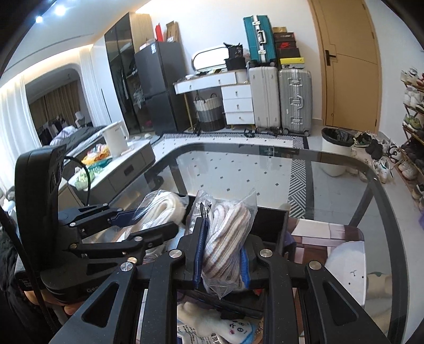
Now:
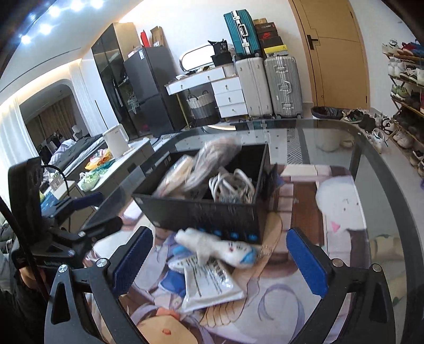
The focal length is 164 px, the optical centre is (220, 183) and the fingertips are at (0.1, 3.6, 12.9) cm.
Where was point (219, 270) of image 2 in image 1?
[216, 340]
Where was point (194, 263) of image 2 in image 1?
[191, 330]
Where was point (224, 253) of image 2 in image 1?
[224, 333]
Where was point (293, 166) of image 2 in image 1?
[304, 221]
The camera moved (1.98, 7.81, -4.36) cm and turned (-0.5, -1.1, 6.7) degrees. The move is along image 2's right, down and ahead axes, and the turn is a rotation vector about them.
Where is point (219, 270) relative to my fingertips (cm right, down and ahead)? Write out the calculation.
In image 1: (216, 340)
Lens distortion: too large to triangulate
Depth by eye ≈ 16.2 cm
Right of the camera ≈ 0.0 cm
Down from the camera ≈ 9.6 cm
Offset = (right, down, depth) - fingertips = (0.0, 9.6, 16.2) - (0.1, 3.6, 12.9) = (-0.1, 6.0, 3.3) cm
Between the fingers? no
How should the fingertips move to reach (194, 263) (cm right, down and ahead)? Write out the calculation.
In image 1: (191, 330)
Lens distortion: too large to triangulate
Depth by eye ≈ 17.3 cm
Right of the camera ≈ -3.0 cm
Down from the camera ≈ 9.3 cm
Offset = (right, down, depth) - fingertips = (-3.0, 9.3, 17.3) - (0.1, 3.6, 12.9) = (-3.1, 5.7, 4.4) cm
Between the fingers? no
